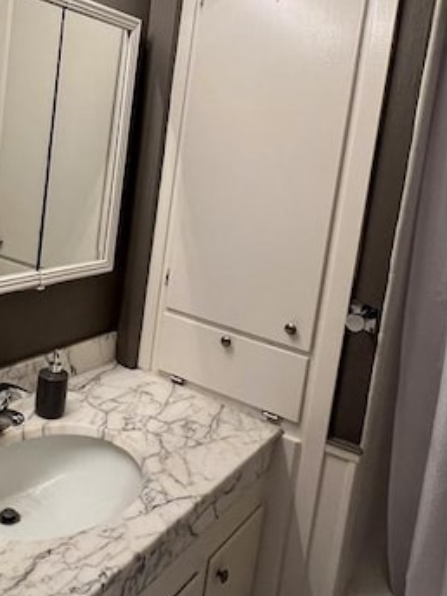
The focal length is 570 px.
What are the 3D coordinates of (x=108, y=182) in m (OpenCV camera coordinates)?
(-0.34, -0.34, 1.57)

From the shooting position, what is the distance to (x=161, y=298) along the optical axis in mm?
1701

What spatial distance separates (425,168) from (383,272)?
31 centimetres

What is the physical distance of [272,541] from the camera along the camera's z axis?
1.71m

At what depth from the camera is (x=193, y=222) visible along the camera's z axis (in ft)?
5.29

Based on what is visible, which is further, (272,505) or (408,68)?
(272,505)

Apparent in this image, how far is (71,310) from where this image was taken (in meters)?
1.59

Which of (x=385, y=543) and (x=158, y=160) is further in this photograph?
(x=385, y=543)

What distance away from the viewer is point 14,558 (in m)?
0.94

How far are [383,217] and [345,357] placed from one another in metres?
0.36

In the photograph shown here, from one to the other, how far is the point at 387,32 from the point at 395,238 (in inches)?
18.8

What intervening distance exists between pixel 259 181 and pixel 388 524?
3.36 feet

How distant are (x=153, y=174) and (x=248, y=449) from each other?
0.78 metres

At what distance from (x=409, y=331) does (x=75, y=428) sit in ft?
3.01

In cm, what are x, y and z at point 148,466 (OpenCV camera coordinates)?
(-18, 35, 131)

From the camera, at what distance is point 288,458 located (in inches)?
64.3

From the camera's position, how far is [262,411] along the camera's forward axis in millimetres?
1641

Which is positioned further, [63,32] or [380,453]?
[380,453]

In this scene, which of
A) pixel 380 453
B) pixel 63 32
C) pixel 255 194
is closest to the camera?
pixel 63 32

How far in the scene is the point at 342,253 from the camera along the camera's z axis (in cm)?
147

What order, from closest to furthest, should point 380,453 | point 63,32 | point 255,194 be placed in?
1. point 63,32
2. point 255,194
3. point 380,453

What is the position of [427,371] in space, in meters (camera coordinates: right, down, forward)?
(0.50, 0.16, 1.69)

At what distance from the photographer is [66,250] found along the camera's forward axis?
148 cm
